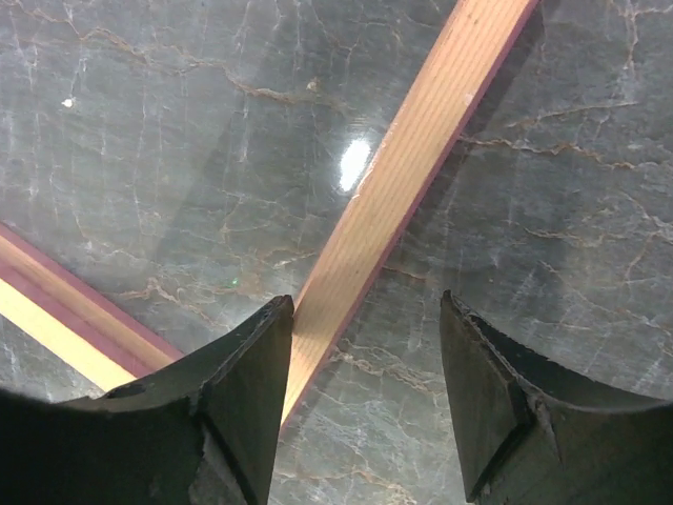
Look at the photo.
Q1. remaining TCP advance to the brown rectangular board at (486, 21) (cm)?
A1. 5.3 centimetres forward.

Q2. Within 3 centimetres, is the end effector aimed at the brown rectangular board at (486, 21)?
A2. no

